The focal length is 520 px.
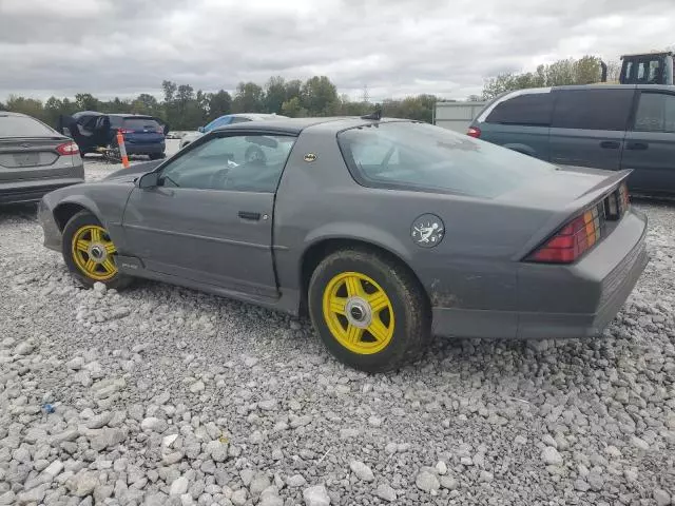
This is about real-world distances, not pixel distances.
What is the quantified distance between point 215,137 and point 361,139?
105 cm

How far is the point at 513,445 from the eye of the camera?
2.24 m

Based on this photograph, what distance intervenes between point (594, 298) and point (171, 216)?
2.54m

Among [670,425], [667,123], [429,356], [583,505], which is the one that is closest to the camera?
[583,505]

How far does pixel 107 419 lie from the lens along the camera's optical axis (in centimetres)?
248

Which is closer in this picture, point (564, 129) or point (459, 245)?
point (459, 245)

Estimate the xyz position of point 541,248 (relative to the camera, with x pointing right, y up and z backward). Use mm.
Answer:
(877, 20, -2248)

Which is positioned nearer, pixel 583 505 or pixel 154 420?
pixel 583 505

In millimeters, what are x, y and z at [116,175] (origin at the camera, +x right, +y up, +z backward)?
(-1870, 656, -4426)

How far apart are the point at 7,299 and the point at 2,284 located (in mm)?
470

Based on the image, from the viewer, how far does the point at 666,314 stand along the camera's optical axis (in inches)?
131

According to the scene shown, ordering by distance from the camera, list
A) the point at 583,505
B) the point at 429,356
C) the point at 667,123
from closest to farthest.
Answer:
the point at 583,505 → the point at 429,356 → the point at 667,123

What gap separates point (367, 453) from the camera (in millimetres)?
2221

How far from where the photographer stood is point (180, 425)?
245 centimetres

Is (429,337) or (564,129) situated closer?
(429,337)

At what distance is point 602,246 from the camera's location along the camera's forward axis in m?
2.49

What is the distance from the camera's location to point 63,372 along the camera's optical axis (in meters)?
2.93

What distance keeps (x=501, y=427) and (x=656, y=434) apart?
644 millimetres

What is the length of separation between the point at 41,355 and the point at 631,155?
6632mm

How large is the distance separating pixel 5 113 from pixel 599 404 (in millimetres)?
7973

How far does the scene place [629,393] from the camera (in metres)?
2.55

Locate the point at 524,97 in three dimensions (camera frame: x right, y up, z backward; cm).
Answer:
(256, 212, -714)

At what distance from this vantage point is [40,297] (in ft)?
13.3
